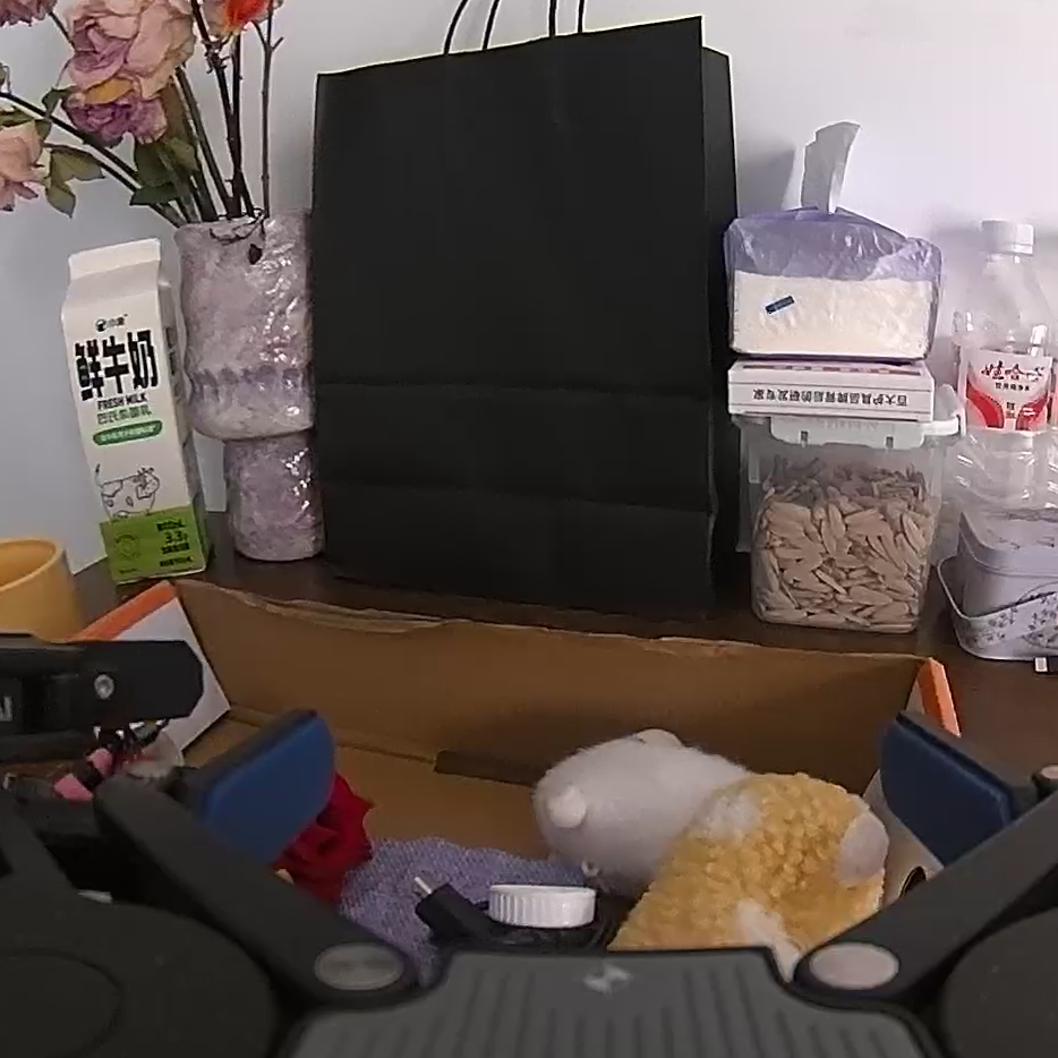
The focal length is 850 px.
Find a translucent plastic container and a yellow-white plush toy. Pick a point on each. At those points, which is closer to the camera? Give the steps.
Translucent plastic container: pixel (844, 497), depth ≈ 42.5 cm
Yellow-white plush toy: pixel (781, 861), depth ≈ 20.6 cm
Comparison: 20.6 < 42.5
Closer to the camera: yellow-white plush toy
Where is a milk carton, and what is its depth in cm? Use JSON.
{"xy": [120, 304], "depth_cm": 47.1}
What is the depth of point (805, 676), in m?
0.29
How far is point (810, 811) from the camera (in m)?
0.22
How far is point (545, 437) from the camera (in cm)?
46.9
